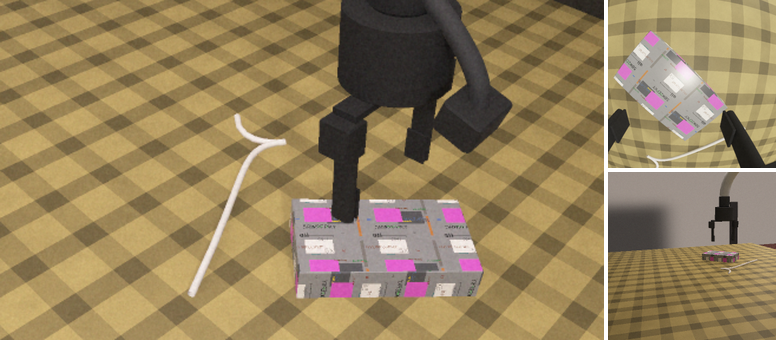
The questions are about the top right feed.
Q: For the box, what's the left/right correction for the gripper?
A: 1.0 centimetres to the left
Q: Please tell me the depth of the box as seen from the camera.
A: 15.2 centimetres
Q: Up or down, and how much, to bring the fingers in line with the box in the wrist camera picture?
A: 0.8 centimetres up
